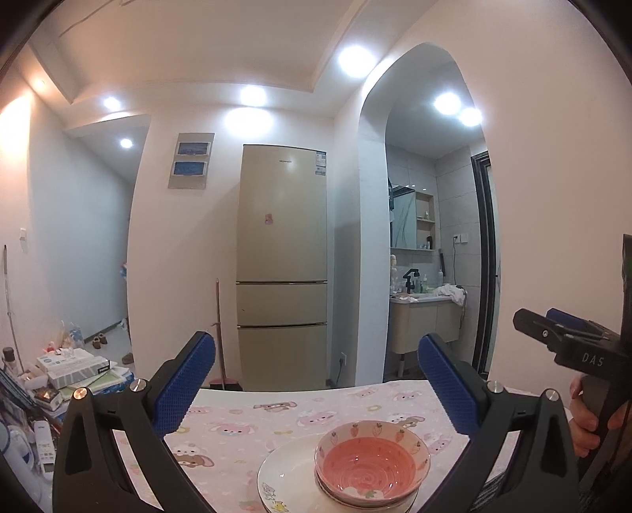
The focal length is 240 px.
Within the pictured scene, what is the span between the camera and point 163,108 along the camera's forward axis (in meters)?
1.55

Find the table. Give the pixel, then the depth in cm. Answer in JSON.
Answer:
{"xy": [253, 418], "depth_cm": 42.3}

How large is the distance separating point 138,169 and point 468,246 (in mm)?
3045

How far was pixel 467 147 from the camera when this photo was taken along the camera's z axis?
1904 millimetres

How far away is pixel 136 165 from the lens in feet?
8.08

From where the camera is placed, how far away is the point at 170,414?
0.207ft

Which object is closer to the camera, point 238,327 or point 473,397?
point 473,397

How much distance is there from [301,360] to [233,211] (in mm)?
1178

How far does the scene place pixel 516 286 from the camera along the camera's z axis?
1.820 ft

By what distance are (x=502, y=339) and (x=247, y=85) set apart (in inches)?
88.78

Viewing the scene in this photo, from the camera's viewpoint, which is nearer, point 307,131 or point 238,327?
point 238,327

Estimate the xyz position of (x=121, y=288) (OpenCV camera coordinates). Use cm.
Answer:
(-312.6, 40.8, 299.6)

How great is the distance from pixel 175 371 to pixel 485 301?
93.71 inches

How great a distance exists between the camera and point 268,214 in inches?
52.59

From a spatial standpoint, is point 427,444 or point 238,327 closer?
point 427,444

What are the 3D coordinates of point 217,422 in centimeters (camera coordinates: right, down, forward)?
(-19.9, 32.3, 38.8)

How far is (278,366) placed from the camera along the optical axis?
4.350ft

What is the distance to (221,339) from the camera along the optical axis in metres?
1.50
